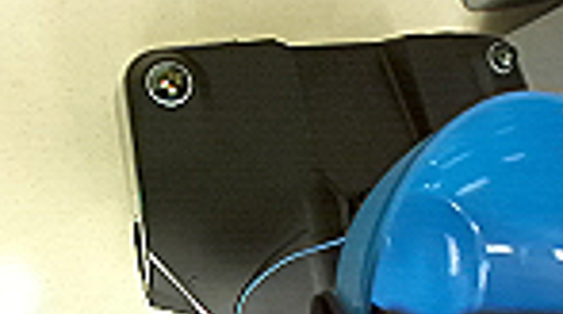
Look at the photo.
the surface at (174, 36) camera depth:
73 centimetres
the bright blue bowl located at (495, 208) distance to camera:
18 centimetres
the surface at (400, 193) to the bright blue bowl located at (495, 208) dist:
9 centimetres
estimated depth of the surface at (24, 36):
66 centimetres
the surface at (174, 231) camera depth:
39 centimetres
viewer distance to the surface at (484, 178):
18 centimetres
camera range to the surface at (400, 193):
13 centimetres
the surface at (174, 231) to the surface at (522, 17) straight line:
113 centimetres
